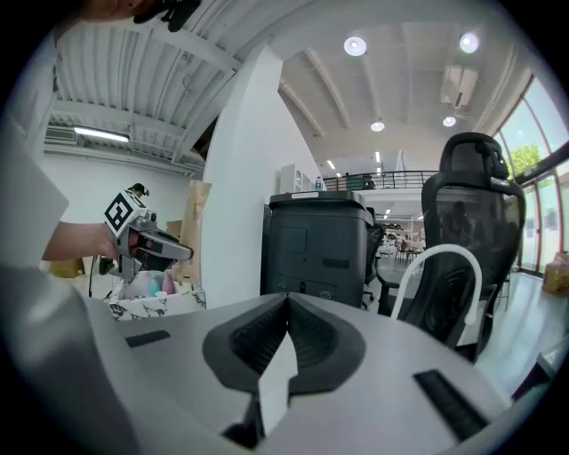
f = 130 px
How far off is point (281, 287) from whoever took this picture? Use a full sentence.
From the viewpoint of this photo, point (281, 287) is 26.9 inches away.
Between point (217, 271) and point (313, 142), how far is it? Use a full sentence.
Point (313, 142) and point (217, 271) are 251.3 inches apart.
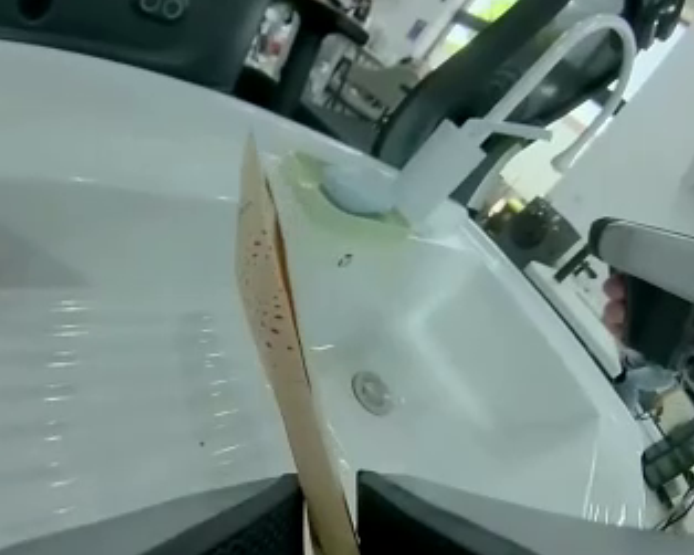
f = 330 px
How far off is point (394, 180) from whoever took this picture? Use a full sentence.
From the viewpoint of this photo, point (394, 180) is 13.9 inches away.
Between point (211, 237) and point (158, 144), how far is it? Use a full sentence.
Point (158, 144) and point (211, 237) are 2.5 inches apart.
